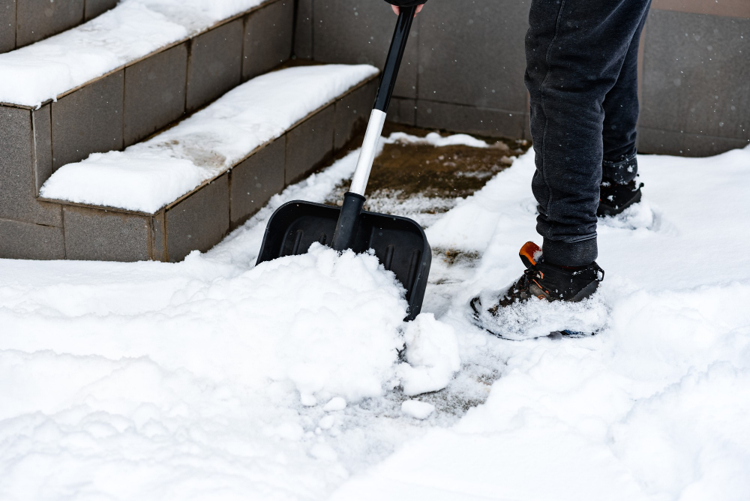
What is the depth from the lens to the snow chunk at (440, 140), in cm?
507.0
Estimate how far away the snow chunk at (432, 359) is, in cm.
361.2
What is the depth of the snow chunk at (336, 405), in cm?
350.0
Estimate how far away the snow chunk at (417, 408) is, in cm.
350.9
